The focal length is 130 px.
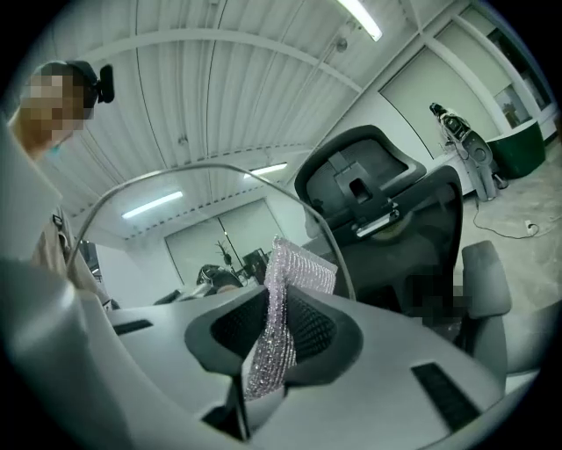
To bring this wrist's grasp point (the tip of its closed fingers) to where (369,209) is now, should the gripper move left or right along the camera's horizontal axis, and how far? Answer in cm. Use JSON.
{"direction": "right", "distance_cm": 17.2}

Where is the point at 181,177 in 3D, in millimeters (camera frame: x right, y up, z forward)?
(-1865, 856, 2118)

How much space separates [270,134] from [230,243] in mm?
3118

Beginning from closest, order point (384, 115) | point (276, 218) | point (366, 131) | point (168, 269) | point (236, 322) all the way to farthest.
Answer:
point (236, 322)
point (366, 131)
point (384, 115)
point (168, 269)
point (276, 218)

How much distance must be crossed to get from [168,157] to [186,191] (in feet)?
3.612

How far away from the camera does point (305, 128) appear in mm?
2700

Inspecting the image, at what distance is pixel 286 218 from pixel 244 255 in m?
1.899

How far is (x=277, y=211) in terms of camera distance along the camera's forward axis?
463.3cm

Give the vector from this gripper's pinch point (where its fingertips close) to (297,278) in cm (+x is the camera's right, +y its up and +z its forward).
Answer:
(2.3, 0.2, 0.9)

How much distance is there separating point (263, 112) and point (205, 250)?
367.4cm

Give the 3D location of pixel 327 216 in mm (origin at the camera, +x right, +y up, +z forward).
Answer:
(120, 13, 316)

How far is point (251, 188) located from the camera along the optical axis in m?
4.392

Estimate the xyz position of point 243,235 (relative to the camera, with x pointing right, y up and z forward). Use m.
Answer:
(-1.140, -0.415, 4.135)

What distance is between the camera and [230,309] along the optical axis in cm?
6.2

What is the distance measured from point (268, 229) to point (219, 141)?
121.00 inches

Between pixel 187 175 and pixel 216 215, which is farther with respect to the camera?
pixel 216 215

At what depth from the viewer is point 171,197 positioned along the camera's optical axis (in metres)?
1.925

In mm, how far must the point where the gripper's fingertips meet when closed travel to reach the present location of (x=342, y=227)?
233

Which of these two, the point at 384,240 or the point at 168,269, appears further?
the point at 168,269

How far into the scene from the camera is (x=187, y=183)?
7.837 ft

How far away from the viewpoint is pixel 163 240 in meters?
3.065

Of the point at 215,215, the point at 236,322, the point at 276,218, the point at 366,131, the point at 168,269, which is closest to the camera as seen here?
the point at 236,322

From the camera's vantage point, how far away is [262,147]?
8.827 feet

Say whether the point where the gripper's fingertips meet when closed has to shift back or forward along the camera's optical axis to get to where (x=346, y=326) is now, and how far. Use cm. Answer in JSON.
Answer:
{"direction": "back", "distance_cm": 5.6}

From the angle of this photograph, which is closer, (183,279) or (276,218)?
(183,279)

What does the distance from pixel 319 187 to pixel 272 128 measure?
2.603 meters

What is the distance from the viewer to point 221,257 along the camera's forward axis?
11.975 feet
